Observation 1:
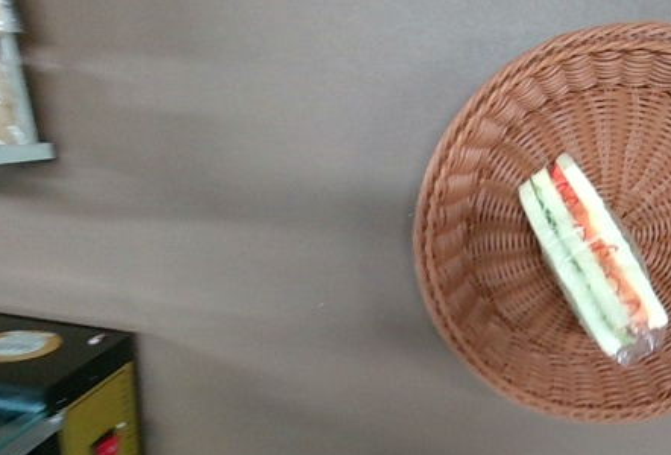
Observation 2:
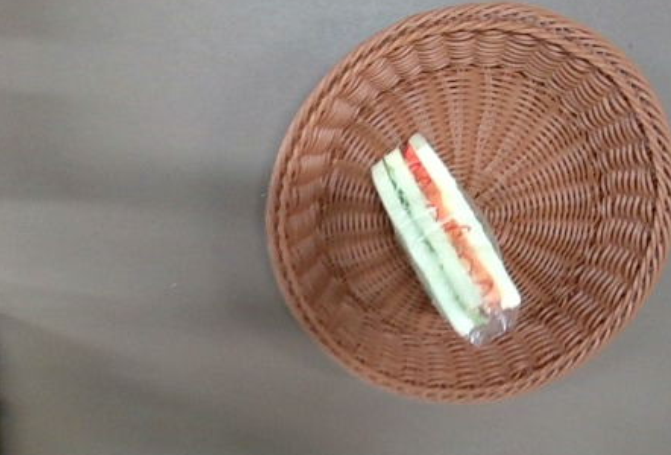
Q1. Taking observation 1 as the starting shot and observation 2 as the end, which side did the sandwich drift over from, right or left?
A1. right

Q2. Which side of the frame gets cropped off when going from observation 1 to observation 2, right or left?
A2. left

